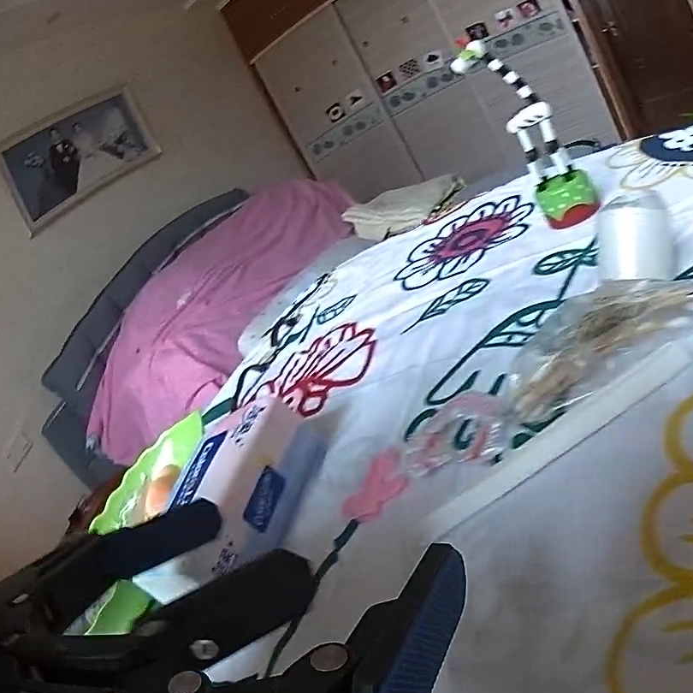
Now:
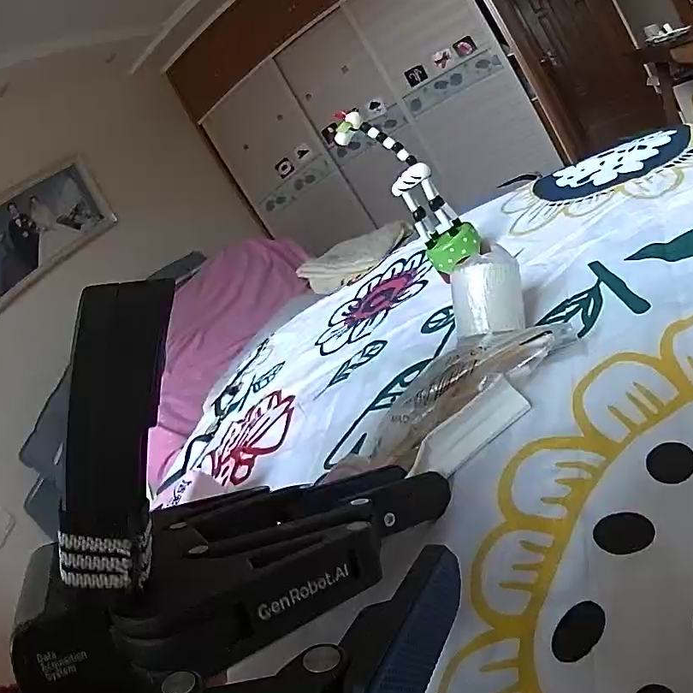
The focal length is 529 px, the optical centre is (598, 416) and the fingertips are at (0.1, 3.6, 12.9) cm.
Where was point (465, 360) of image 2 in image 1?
[623, 302]
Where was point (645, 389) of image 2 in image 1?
out of view
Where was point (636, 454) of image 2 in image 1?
out of view
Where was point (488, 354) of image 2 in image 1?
[652, 299]
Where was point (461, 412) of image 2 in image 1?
[617, 356]
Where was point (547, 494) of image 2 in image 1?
out of view
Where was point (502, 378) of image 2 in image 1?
[662, 325]
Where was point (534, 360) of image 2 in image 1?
out of view
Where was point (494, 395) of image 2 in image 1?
[653, 341]
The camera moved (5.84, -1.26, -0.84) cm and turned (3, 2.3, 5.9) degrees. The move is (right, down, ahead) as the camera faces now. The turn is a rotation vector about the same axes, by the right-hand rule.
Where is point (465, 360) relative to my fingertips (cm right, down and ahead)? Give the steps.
In image 1: (623, 302)
Lens distortion: small
With the camera's turn undone = (623, 302) rotated by (-3, -2.3, -5.9) degrees = (591, 330)
Shift in x = 591 - 465 = 126 px
Pixels from centre = 591 - 598 = -7 px
Depth = (focal length × move right - pixels from centre × move ahead) / shift = (529 × 5.84 - (-7) × (-0.84)) / 126 = (3089.36 - 5.88) / 126 = 3083.48 / 126 = 24.5 cm
Right of the camera ≈ -6.3 cm
Down from the camera ≈ -2.7 cm
Offset = (right, down, depth) - fingertips = (-6.3, -2.7, 24.5) - (0.1, 3.6, 12.9) = (-6.4, -6.3, 11.6) cm
Is that point where the fingertips would close? no
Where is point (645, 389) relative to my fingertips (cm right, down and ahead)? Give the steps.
In image 1: out of view, so can't triangulate
Depth by eye ≈ 21.2 cm
Right of the camera = (x - centre x) × depth / focal length = (645 - 598) × 21.2 / 529 = 1.9 cm
Down from the camera = (y - centre y) × depth / focal length = (389 - 416) × 21.2 / 529 = -1.1 cm
Offset = (right, down, depth) - fingertips = (1.9, -1.1, 21.2) - (0.1, 3.6, 12.9) = (1.8, -4.7, 8.3) cm
Is that point where the fingertips would close? no
